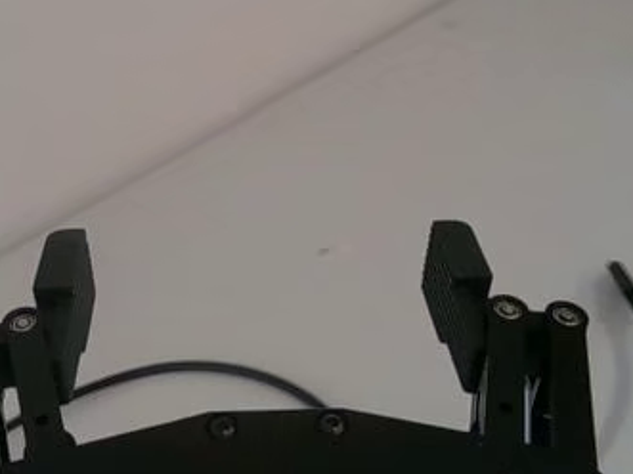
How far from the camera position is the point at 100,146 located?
1.739ft

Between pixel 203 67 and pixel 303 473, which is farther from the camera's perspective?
pixel 203 67

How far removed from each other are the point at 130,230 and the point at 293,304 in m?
0.148

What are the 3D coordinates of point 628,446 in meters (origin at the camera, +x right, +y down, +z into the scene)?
(0.119, 0.080, 0.306)

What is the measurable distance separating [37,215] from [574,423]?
0.443 meters

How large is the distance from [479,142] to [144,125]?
242 millimetres

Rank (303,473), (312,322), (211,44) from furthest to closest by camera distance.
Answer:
(211,44)
(312,322)
(303,473)

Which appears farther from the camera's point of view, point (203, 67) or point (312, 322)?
point (203, 67)

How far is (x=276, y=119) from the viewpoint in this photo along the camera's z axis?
0.597 metres

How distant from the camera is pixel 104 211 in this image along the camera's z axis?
20.73 inches

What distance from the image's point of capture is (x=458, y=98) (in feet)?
1.796

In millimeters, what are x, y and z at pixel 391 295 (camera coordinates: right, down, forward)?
(38, 30, 405)

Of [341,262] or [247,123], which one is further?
[247,123]

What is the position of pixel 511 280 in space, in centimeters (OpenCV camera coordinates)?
(9.7, 2.1, 39.0)

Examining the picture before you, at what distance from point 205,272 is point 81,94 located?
16.3cm

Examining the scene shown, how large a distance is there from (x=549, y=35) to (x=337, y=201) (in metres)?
0.240

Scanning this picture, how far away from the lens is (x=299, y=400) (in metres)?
0.363

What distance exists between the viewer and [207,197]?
1.696 feet

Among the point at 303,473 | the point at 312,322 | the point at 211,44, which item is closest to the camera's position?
the point at 303,473

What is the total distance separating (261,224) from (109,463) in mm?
371

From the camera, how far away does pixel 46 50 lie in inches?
18.75

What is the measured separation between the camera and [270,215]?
483 millimetres

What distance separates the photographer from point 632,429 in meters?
0.313
